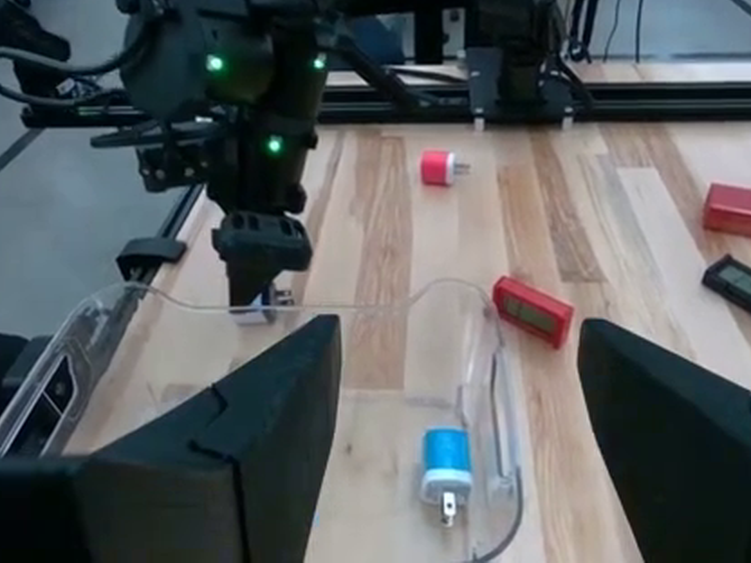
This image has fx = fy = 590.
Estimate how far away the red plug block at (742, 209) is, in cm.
57.8
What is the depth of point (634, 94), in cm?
75.8
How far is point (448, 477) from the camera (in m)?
0.338
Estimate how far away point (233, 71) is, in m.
0.317
